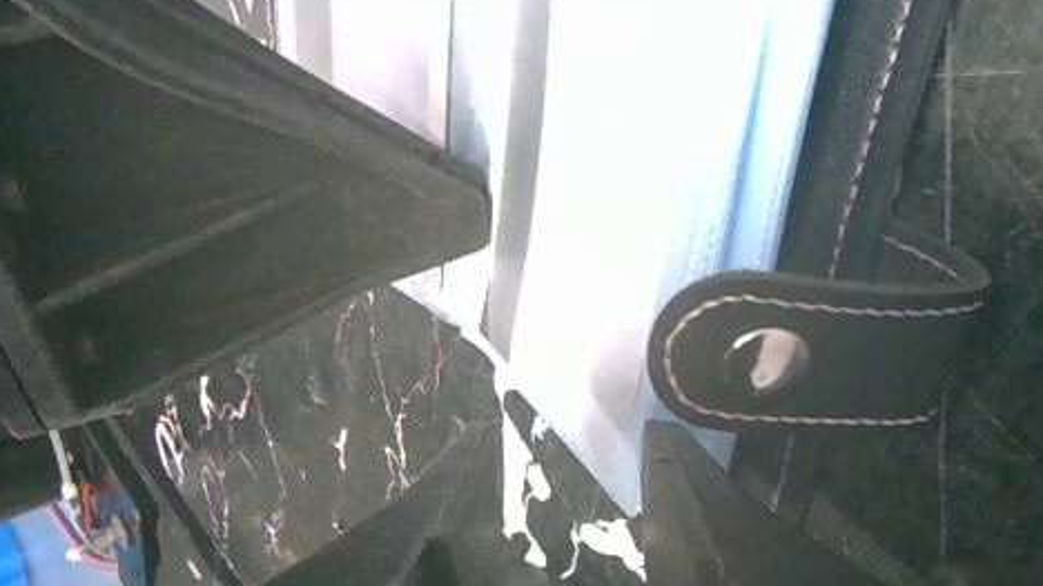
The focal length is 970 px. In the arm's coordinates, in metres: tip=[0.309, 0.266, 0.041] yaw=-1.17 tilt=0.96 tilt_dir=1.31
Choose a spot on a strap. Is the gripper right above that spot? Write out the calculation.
Strap: pixel (819, 346)
Going straight down, the gripper lands at: (689, 390)
Offset right in the image ≈ 0.039 m
Offset up in the image ≈ 0.025 m
Image right, in the arm's axes = (cos(yaw), sin(yaw)) = (cos(-1.17), sin(-1.17)) = (0.390, -0.921)
Image up, in the arm's axes = (-sin(yaw), cos(yaw)) = (0.921, 0.390)
Move = offset right × image right + offset up × image up = 0.039 × (0.390, -0.921) + 0.025 × (0.921, 0.390) = (0.038, -0.026) m
Target = tip + move = (0.309, 0.266) + (0.038, -0.026) = (0.347, 0.240) m
Length of the move = √(0.038² + (-0.026)²) = 0.046 m
Lined up (within 0.02 m)? 0.046 ≥ 0.02, so no
